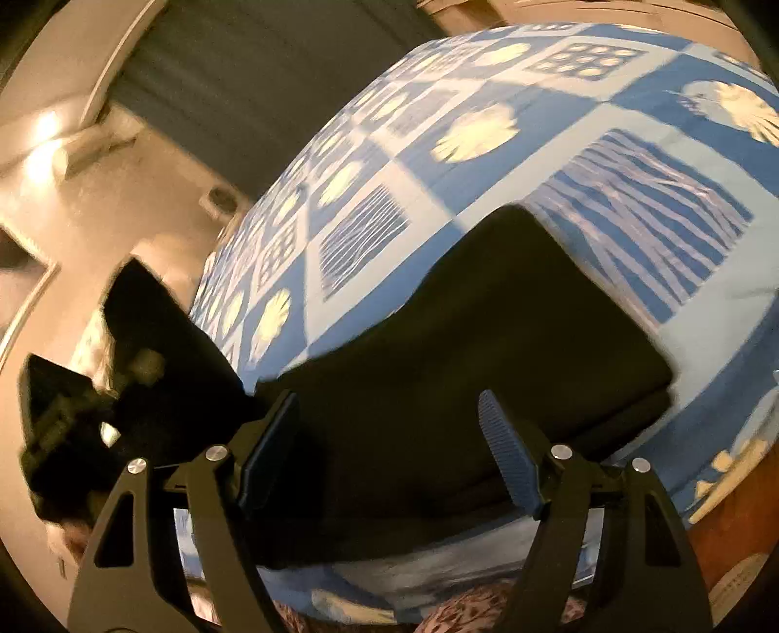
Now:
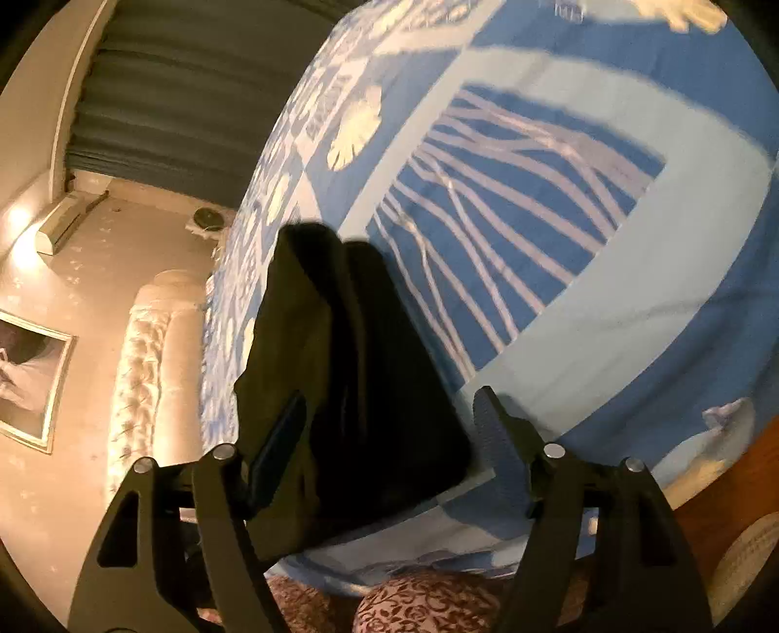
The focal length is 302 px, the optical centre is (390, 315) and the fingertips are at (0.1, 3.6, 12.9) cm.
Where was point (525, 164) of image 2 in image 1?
[673, 195]
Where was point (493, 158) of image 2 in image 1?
[647, 185]
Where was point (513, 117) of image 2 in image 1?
[660, 163]
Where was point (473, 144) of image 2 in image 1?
[629, 172]
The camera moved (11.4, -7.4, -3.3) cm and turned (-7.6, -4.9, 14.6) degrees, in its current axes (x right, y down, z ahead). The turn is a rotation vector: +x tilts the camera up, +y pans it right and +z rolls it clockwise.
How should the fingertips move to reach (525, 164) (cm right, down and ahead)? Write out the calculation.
In image 1: (673, 195)
Lens distortion: too large to triangulate
Depth by eye: about 12.8 cm
Right of the camera: about 6.9 cm
Down from the camera: about -7.7 cm
From the fingertips = (right, down, depth) - fingertips = (6.9, -7.7, 12.8) - (0.1, 3.6, 12.9) = (6.8, -11.3, -0.1) cm
Is that point where the fingertips would close? no
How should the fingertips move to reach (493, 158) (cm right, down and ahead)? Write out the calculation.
In image 1: (647, 185)
Lens distortion: too large to triangulate
Depth by eye: about 14.5 cm
Right of the camera: about 5.8 cm
Down from the camera: about -8.8 cm
From the fingertips = (right, down, depth) - fingertips = (5.8, -8.8, 14.5) - (0.1, 3.6, 12.9) = (5.7, -12.4, 1.6) cm
Is that point where the fingertips would close? no
